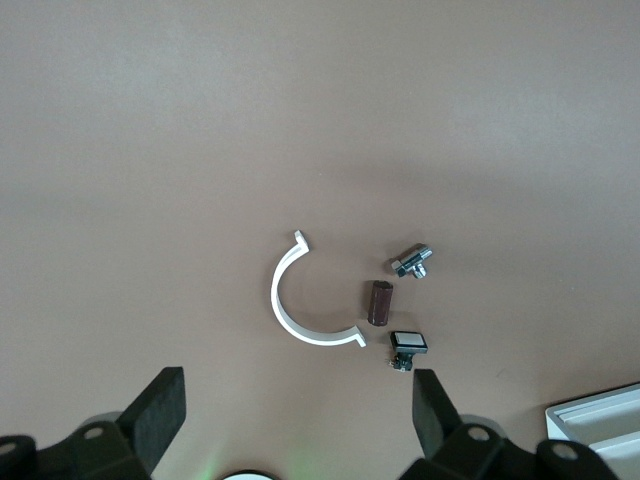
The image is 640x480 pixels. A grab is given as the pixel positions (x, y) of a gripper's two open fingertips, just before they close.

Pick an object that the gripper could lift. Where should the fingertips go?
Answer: [[404, 247], [423, 279]]

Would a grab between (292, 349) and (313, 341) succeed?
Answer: No

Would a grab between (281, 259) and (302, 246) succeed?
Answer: No

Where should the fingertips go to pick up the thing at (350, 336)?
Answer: [[274, 318], [292, 309]]

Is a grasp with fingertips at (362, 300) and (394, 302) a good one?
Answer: Yes

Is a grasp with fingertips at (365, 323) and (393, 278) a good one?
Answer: Yes

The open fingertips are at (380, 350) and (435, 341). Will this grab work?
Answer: Yes

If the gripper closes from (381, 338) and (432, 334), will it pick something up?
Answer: Yes

